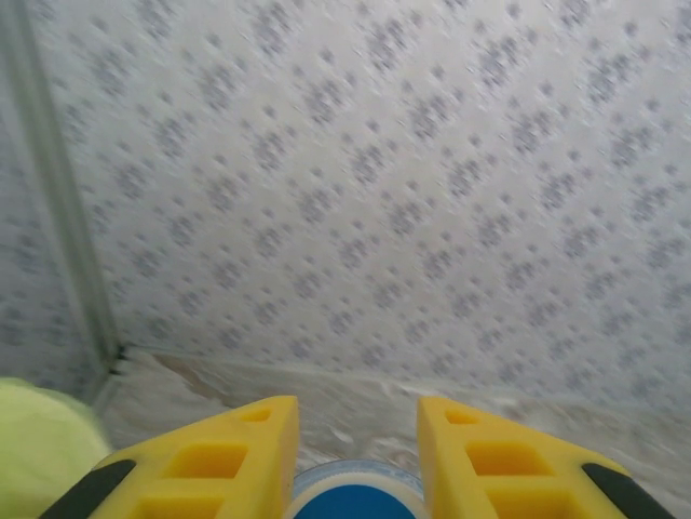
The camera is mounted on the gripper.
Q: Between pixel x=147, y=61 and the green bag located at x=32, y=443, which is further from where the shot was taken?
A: pixel x=147, y=61
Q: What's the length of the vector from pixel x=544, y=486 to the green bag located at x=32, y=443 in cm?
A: 36.5
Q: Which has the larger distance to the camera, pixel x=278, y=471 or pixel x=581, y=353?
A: pixel x=581, y=353
